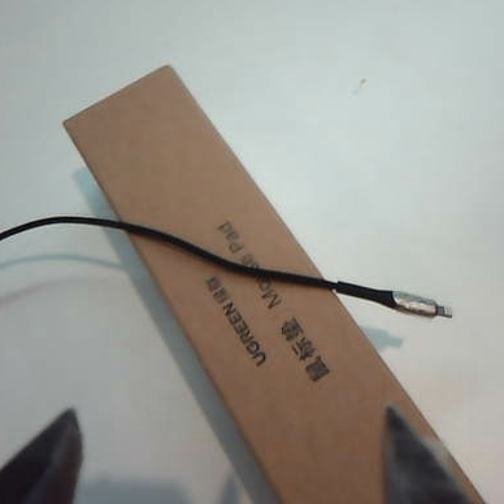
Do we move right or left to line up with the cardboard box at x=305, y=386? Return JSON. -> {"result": "right"}
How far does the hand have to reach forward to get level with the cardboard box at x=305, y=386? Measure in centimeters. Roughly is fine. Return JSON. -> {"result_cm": 11}
